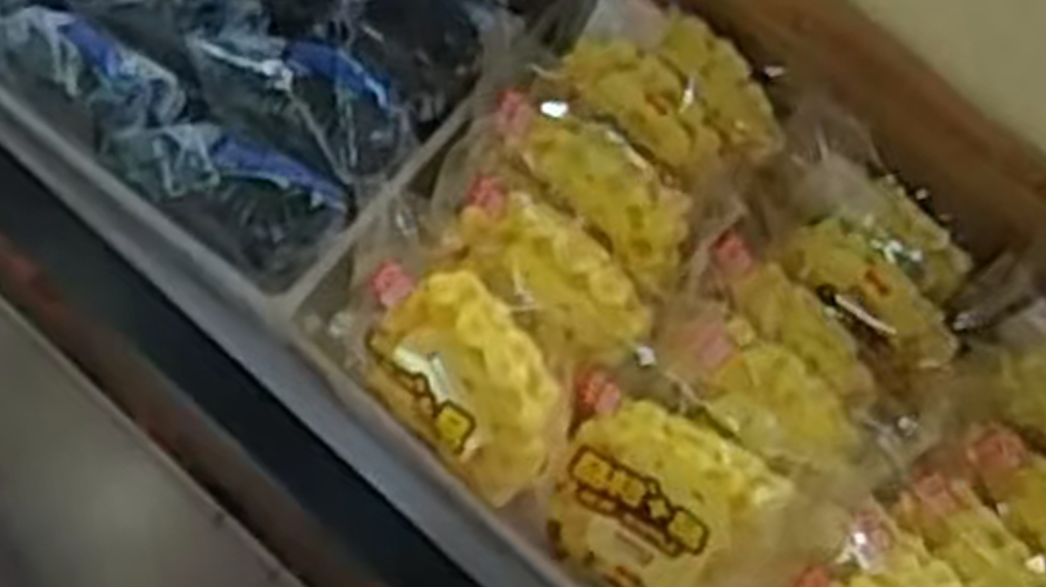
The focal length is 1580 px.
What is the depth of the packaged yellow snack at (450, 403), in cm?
54.5
